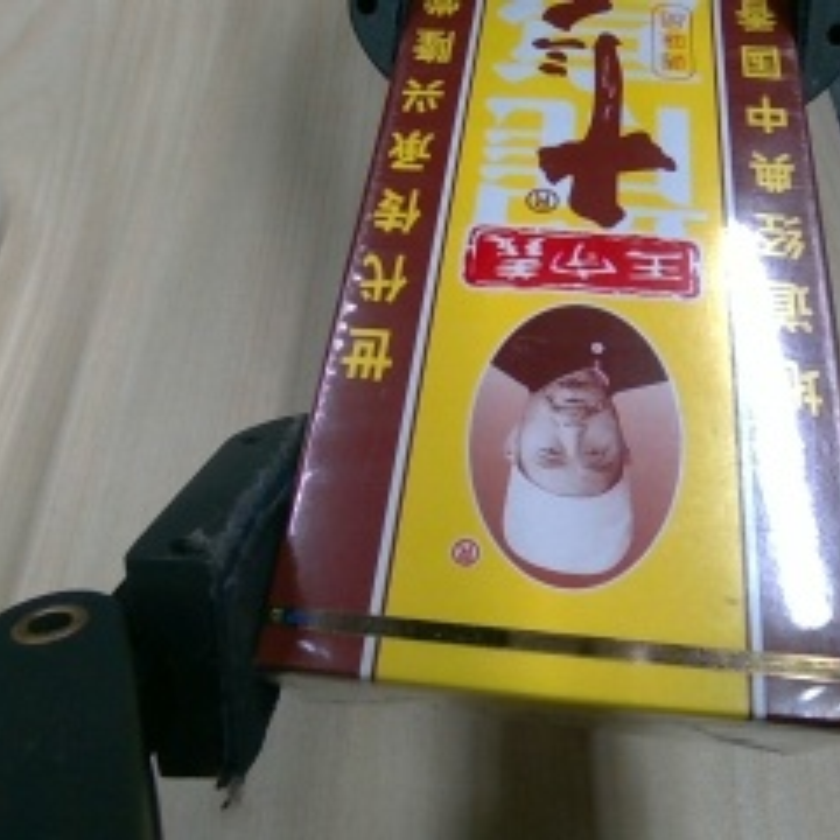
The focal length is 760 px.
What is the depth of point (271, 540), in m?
0.073
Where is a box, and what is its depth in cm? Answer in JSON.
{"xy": [572, 544], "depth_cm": 7.1}
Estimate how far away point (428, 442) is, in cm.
7.7
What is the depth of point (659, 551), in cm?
7.1
